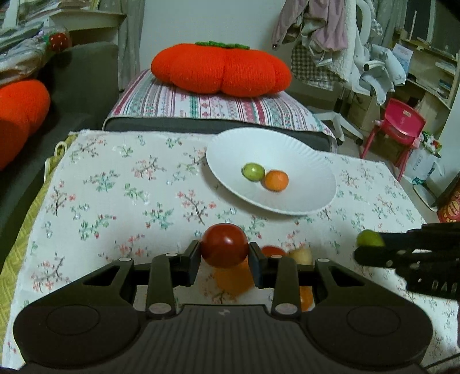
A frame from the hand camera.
Operator: Which one would be bigger if you held them side by side, the orange fruit at column 277, row 179 or the big orange pumpkin pillow at column 238, row 70? Format: JSON
Robot: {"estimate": "big orange pumpkin pillow"}
Operator: To get to the big orange pumpkin pillow at column 238, row 70, must the white plate at column 310, row 190 move right or left in the picture? Format: JSON
Robot: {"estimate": "left"}
Operator: Moving the dark red tomato at column 224, row 247 toward the white plate at column 310, row 190: is that a move to the left or to the right in this view? Format: JSON
Robot: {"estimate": "right"}
Operator: Taking the dark red tomato at column 224, row 247 as the starting point, is the white plate at column 310, row 190 up or down in the frame? Format: JSON
Robot: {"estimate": "up"}
Operator: What depth direction, closer to the camera or farther from it, takes the white plate at column 310, row 190 to the dark red tomato at column 224, row 247? Format: JSON
Robot: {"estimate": "closer"}
Operator: Considering the location of the orange fruit at column 277, row 179, what displacement along the camera's left/right, up/down and forward/back would the white plate at column 310, row 190 need to reach it? (in inches) Positive means right and up and forward. Format: JSON
Robot: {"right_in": -2.3, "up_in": 0.6, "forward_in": -0.3}
